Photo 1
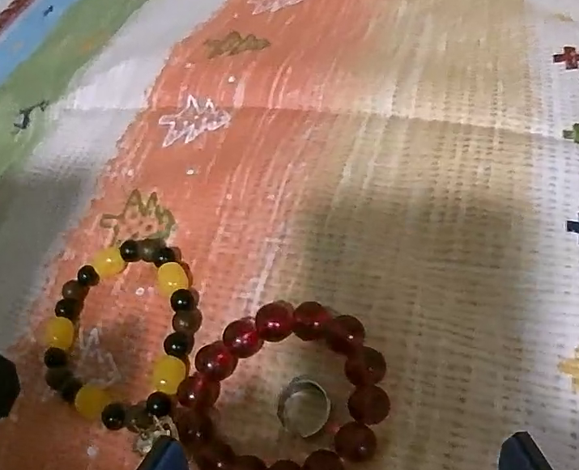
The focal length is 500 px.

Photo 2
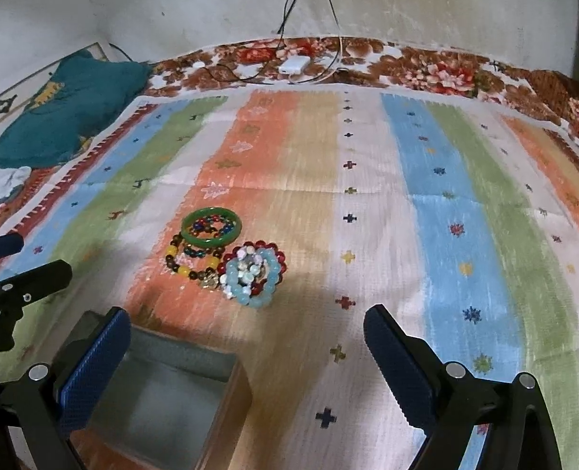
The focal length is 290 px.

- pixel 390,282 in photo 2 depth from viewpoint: 28.6 centimetres
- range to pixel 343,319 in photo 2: 26.0 centimetres
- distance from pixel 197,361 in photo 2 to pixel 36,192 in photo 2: 60.4 centimetres
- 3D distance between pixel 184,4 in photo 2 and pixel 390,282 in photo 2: 119.4 centimetres
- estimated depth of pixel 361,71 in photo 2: 74.1 centimetres
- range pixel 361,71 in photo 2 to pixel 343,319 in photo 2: 74.9 centimetres
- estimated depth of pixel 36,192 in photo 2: 47.0 centimetres
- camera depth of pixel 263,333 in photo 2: 25.6 centimetres
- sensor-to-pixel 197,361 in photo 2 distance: 18.7 centimetres
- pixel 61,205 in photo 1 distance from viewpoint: 24.9 centimetres
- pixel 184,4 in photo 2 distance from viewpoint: 82.1 centimetres
